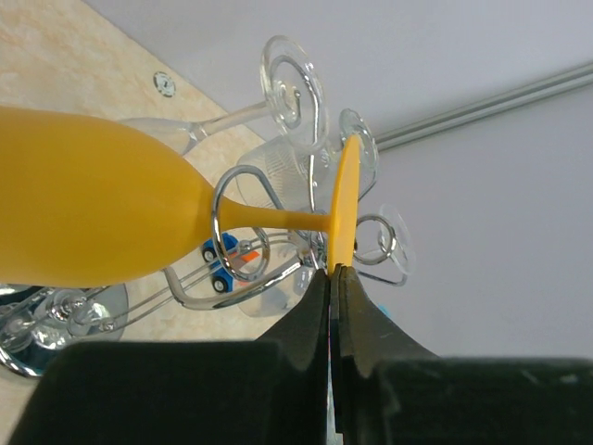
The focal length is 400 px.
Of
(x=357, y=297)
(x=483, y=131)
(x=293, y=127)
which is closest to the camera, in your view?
(x=357, y=297)

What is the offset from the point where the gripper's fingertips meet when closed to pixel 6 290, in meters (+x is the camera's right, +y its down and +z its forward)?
(-0.280, 0.043, 0.244)

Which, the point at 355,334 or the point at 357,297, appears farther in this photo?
the point at 357,297

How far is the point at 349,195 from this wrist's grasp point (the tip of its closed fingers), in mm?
31

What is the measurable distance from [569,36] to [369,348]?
29.96 inches

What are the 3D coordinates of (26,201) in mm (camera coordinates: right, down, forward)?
(-89, -7, 141)

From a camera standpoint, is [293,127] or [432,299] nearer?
[293,127]

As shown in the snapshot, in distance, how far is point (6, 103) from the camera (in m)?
0.446

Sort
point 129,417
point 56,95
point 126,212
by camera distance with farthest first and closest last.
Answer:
point 56,95 > point 126,212 > point 129,417

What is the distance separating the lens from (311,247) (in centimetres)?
26.9

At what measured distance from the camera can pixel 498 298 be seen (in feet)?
2.145

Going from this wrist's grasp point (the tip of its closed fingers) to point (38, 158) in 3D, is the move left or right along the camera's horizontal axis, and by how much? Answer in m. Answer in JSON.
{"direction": "left", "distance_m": 0.102}

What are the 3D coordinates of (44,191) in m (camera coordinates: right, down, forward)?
(-0.084, -0.010, 0.142)

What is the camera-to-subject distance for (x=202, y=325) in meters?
0.602

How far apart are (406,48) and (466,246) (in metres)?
0.362

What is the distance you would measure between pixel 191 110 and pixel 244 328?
0.375 metres

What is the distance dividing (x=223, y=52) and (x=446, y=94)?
0.411 metres

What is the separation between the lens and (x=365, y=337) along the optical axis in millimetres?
81

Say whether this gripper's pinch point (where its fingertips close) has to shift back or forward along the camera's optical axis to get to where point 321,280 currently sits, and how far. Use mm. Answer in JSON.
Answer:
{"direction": "back", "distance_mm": 23}

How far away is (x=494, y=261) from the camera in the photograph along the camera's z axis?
2.218ft

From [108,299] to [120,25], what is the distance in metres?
0.392

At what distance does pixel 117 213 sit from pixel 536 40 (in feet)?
2.362

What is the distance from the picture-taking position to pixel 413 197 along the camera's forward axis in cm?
80.0

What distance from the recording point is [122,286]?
1.619ft

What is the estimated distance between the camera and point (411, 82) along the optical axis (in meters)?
0.709

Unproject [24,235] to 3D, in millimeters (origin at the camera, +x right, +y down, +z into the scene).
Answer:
(-92, 4, 144)

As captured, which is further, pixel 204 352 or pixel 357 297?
pixel 357 297
